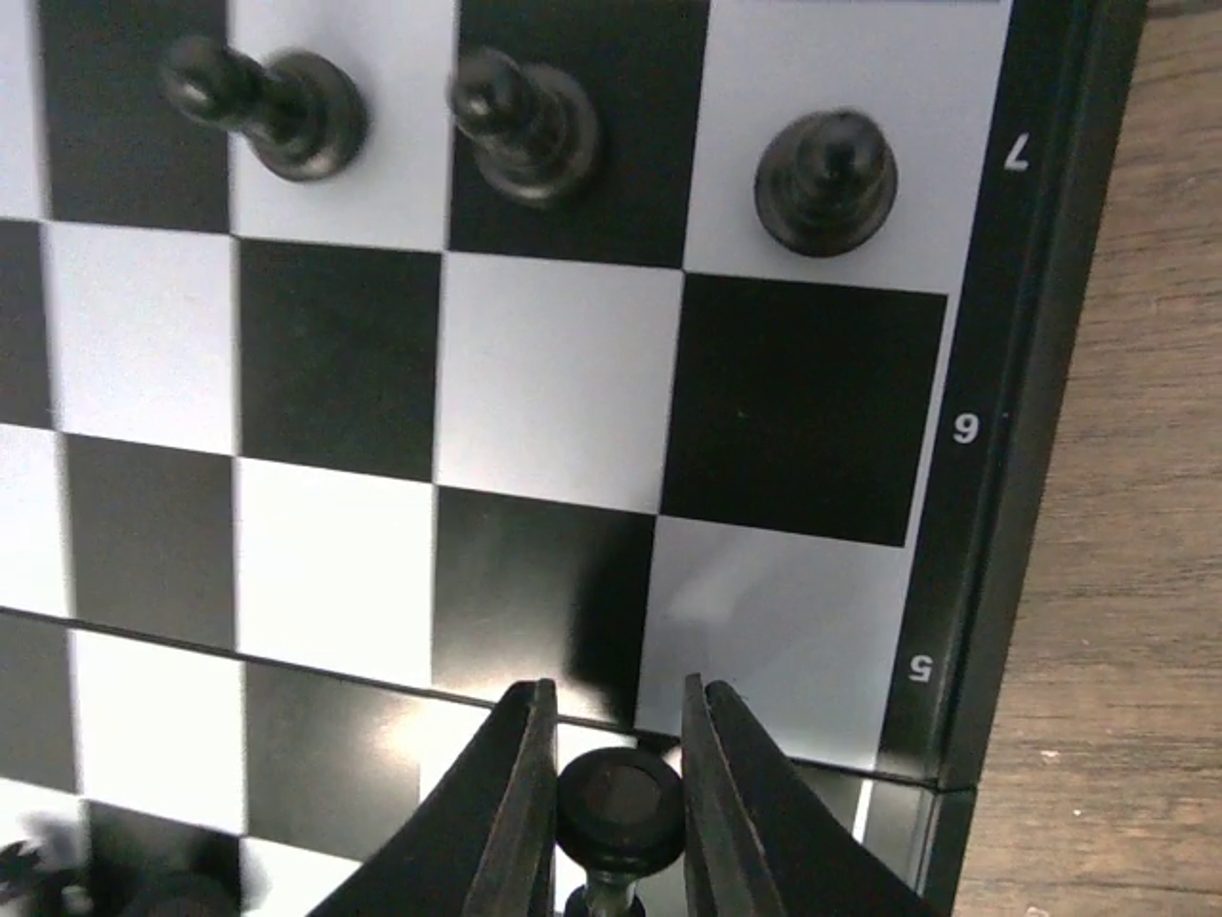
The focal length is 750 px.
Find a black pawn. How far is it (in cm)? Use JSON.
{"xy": [298, 113], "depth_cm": 8.8}
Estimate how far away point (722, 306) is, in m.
0.093
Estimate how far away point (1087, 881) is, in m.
0.114
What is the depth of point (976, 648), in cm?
9.5
